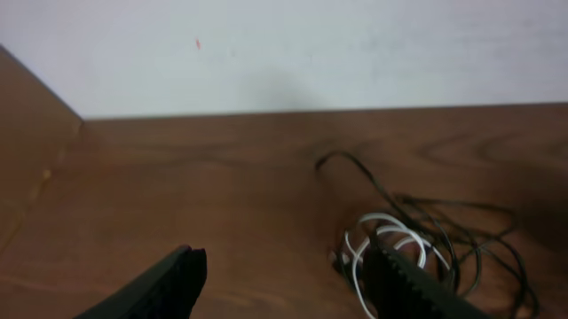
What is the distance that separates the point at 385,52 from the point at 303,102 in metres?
0.175

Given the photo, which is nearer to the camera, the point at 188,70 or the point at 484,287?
the point at 484,287

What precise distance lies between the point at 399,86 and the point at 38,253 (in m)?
0.690

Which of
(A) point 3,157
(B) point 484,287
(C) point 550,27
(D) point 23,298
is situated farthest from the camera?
(A) point 3,157

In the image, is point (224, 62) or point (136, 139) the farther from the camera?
point (136, 139)

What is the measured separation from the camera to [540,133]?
0.486 meters

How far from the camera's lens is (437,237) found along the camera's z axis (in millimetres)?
415

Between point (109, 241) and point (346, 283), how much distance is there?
1.289 feet

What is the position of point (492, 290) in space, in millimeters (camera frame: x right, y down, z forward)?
(267, 169, 370)

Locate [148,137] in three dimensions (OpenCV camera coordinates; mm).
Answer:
(-288, -47, 602)

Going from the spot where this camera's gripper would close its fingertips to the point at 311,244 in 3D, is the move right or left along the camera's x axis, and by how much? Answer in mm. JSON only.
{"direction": "right", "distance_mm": 40}

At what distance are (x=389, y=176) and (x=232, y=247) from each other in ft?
0.916

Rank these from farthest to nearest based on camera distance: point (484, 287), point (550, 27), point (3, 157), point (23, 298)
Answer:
point (3, 157), point (23, 298), point (550, 27), point (484, 287)

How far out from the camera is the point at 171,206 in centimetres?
50.3

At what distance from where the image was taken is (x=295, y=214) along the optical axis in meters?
0.465

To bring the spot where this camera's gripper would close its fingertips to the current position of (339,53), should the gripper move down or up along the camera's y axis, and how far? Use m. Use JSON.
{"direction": "up", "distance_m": 0.205}

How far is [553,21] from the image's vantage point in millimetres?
394

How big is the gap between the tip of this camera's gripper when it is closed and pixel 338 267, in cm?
34.7

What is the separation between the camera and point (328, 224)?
0.449 m

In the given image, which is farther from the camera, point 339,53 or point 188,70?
point 188,70

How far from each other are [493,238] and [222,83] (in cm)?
50.2

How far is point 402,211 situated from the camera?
1.450 feet

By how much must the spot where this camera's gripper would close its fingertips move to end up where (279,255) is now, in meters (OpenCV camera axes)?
(-0.010, 0.110, 0.337)

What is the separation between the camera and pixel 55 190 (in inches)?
21.96

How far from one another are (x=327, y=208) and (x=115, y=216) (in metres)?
0.372

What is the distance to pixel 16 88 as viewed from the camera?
1.730 ft

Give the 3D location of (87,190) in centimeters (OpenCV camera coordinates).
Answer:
(-38.1, 5.9, 54.7)
